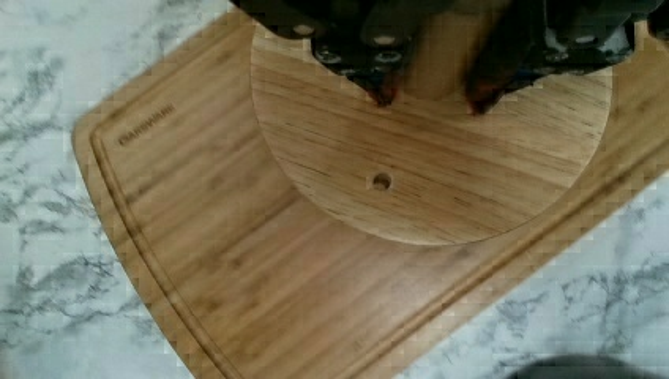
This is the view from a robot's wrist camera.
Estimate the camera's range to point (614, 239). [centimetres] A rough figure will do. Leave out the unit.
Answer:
34
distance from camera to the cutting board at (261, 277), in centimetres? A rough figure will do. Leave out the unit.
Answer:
34
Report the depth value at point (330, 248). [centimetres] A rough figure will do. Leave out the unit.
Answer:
34
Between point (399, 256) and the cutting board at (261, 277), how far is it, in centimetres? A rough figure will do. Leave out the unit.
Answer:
10
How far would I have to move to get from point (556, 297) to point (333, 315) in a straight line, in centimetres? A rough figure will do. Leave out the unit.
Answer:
15
